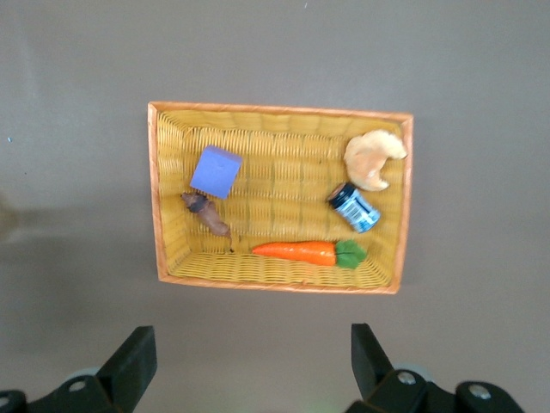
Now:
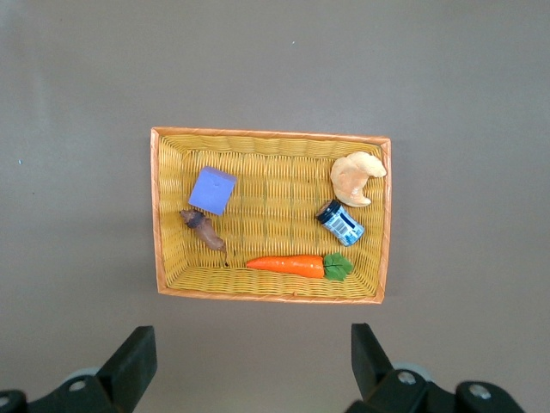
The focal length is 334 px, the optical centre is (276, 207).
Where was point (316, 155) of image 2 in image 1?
[329, 133]
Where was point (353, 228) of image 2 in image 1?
[368, 214]
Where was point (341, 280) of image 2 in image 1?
[353, 269]
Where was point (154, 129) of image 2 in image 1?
[151, 104]
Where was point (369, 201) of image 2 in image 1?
[386, 185]
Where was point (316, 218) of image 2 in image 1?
[328, 202]
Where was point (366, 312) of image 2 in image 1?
[379, 303]
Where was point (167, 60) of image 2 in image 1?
[165, 26]
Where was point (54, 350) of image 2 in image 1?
[54, 336]
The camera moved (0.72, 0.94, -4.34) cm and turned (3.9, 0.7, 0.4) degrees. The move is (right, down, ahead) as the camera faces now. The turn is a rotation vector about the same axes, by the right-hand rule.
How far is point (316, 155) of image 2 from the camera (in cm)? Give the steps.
Match in image 1: (329, 133)
Lens distortion: small
With the camera's turn undone = (329, 133) rotated by (-3.9, -0.7, -0.4) degrees = (324, 156)
Parallax in x = 324 - 316 = 8 px, too small to triangulate
Depth by eye ≈ 58.8 cm
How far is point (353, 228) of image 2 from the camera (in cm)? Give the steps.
Match in image 1: (368, 214)
Lens distortion: small
With the camera's turn undone = (368, 214) rotated by (-3.9, -0.7, -0.4) degrees = (364, 236)
Parallax in x = 364 - 353 = 11 px
Pixels from centre = 364 - 276 = 88 px
Depth = (focal length * move right - pixels from centre * move ahead) / parallax = (334 * 0.72 - 88 * (-4.34)) / 11 = (240.48 - (-381.92)) / 11 = 622.4 / 11 = 56.6 cm
